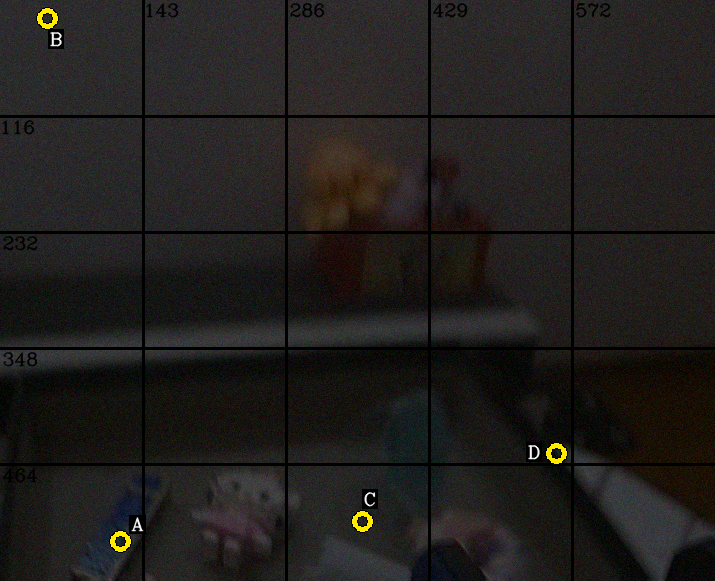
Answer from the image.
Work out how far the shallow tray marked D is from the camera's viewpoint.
0.33 m
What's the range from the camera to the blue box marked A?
0.28 m
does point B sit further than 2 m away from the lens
No
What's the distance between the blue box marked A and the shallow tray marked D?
0.22 m
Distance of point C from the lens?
0.34 m
